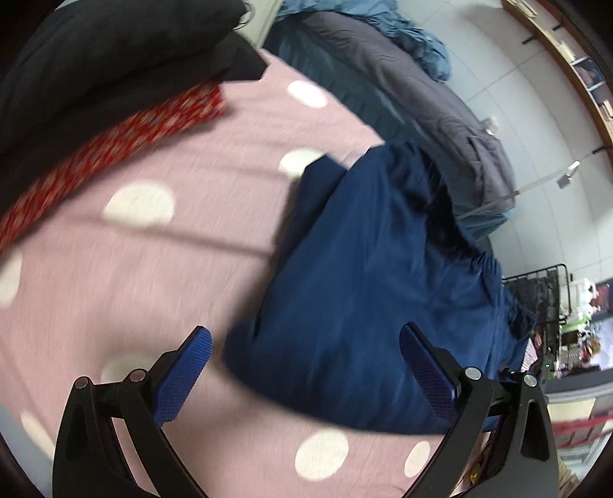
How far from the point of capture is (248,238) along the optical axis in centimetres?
22.4

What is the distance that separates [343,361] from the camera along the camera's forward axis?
0.514 ft

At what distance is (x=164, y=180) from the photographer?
194mm

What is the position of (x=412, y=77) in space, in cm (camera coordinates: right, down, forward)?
(41.5, -70.3, 63.4)

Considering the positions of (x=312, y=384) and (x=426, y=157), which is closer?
(x=312, y=384)

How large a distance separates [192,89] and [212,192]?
0.111 m

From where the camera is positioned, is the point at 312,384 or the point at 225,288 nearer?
the point at 312,384

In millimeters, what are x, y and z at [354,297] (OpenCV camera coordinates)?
(38, 32, 183)

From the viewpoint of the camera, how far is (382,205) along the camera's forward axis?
215mm

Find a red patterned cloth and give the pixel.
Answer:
(115,138)

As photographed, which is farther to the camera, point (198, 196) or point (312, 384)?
point (198, 196)

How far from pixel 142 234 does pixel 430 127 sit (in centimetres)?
86.5

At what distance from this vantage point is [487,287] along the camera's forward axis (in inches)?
10.39

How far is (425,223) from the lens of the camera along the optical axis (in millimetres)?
245

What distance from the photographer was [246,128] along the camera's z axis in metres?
0.254

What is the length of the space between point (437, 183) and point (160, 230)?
29.0cm

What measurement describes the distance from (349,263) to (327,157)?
13.0 cm

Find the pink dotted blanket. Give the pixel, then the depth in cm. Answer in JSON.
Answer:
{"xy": [115, 268], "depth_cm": 15.7}

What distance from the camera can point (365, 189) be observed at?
7.90 inches
